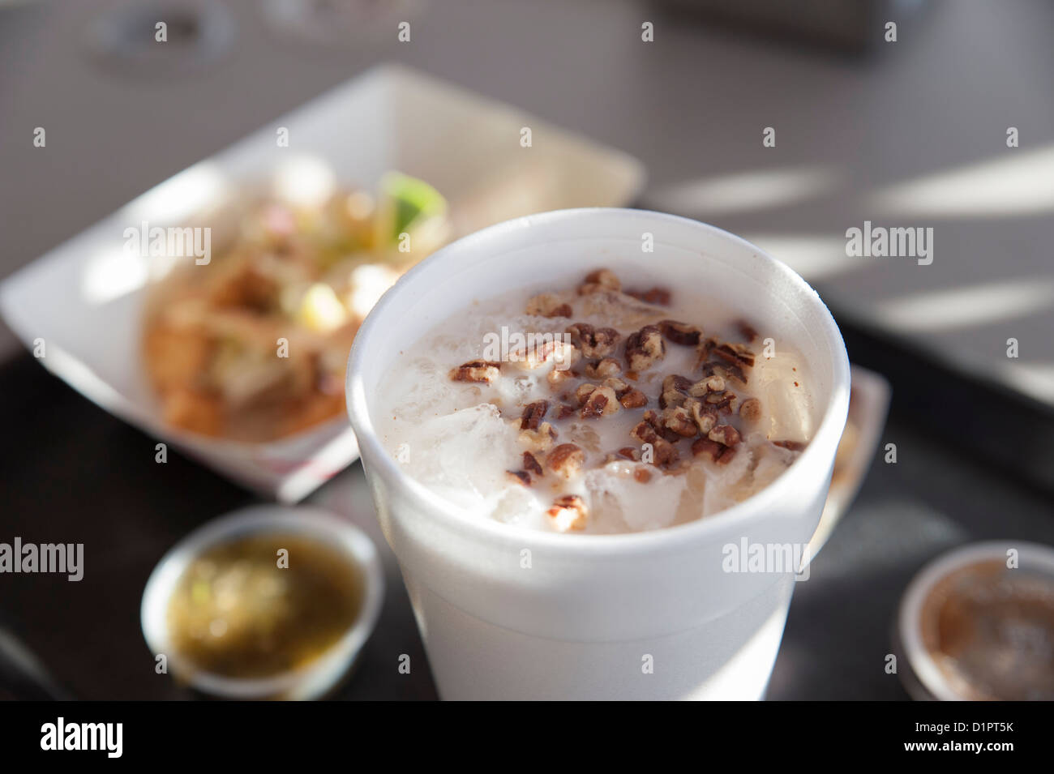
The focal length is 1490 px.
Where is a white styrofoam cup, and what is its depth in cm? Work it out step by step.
Pixel: (601, 579)
Edges: (589, 697), (610, 208)
Size in pixels = √((610 − 589)² + (697 − 208)²) = 489 px
Physical size ≈ 9.0 cm
Distance = focal length × physical size / size in pixels = 1490 × 9.0 / 489 = 27.4 cm
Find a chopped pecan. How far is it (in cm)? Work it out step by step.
Pixel: (546, 352)
Edges: (509, 356), (578, 351)
Size in pixels = √((578 − 509)² + (356 − 351)²) = 69 px
Physical size ≈ 1.4 cm
Distance = focal length × physical size / size in pixels = 1490 × 1.4 / 69 = 30.2 cm
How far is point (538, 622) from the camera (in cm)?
26.5
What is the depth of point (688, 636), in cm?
27.1
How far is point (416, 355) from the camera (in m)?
0.299
